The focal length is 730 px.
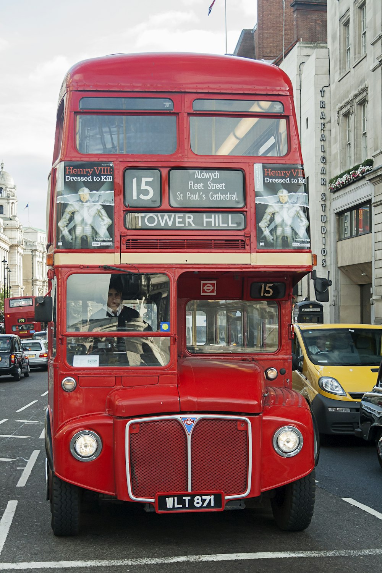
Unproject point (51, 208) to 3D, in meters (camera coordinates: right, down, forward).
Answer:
(-1.37, -0.77, 7.14)

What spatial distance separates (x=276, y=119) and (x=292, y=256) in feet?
4.46

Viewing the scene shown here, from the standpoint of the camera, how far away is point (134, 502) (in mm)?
5883

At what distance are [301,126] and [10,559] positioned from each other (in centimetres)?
4055

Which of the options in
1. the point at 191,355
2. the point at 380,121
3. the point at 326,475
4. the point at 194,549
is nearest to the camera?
the point at 194,549

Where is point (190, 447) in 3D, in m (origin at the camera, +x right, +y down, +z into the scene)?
(-0.01, 1.24, 5.59)

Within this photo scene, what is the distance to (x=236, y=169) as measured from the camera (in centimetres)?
673

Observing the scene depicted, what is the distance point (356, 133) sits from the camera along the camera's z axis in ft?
106

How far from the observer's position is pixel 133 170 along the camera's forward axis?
21.8 feet

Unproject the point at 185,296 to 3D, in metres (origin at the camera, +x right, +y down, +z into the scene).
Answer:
(-0.06, 0.10, 7.38)

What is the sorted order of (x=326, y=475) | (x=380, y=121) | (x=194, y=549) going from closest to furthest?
(x=194, y=549)
(x=326, y=475)
(x=380, y=121)

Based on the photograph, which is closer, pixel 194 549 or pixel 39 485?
pixel 194 549

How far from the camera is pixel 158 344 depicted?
20.8ft

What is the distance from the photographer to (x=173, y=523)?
6.61 metres

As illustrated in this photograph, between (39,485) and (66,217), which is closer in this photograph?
(66,217)

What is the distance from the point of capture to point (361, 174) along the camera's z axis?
1207 inches

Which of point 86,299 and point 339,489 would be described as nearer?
point 86,299

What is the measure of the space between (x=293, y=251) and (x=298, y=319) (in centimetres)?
2437

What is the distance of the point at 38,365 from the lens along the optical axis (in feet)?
118

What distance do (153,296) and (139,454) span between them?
1.44 meters

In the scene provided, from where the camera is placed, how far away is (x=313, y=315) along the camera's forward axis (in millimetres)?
30469

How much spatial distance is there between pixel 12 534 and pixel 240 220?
3445mm

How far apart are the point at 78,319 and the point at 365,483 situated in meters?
4.37
